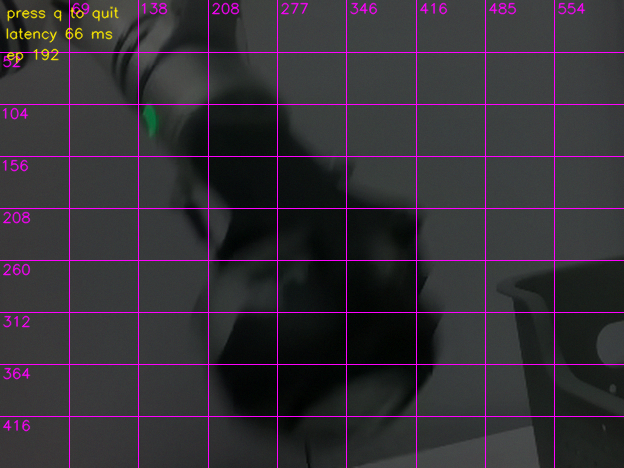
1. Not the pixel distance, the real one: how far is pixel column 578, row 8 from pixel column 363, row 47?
~8 inches
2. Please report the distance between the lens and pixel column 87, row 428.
Roughly 34 inches from the viewpoint.
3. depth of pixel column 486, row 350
Approximately 36 inches.
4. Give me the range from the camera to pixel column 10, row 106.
It's about 32 inches away.
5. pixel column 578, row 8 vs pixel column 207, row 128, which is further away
Pixel column 578, row 8 is further.
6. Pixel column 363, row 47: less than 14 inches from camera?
no
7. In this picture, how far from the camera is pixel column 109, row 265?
Pixel column 109, row 265 sits about 33 inches away.
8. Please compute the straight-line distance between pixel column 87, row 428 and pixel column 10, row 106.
Roughly 11 inches.
